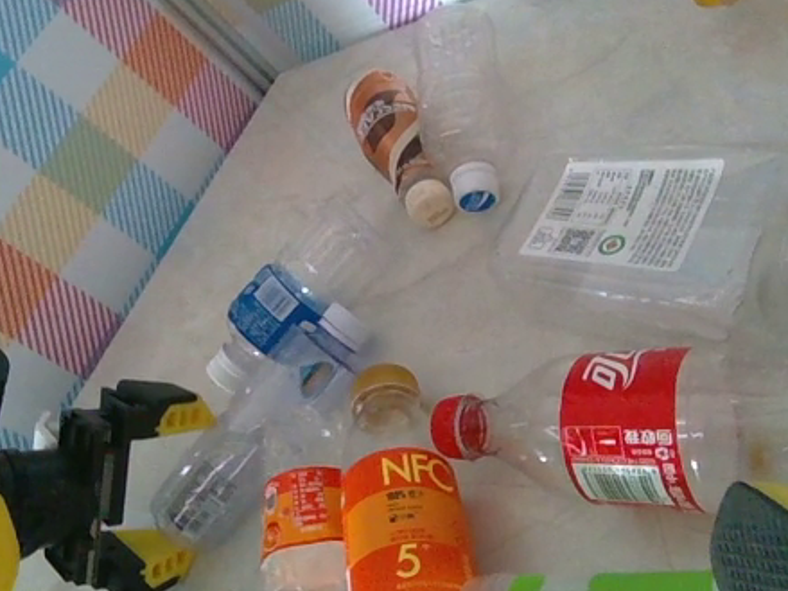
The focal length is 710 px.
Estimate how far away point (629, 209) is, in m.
0.328
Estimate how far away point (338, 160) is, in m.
0.675
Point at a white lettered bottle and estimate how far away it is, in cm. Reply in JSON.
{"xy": [406, 525], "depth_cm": 30.2}
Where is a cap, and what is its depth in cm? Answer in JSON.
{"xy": [474, 180], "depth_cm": 46.3}
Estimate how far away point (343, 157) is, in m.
0.674
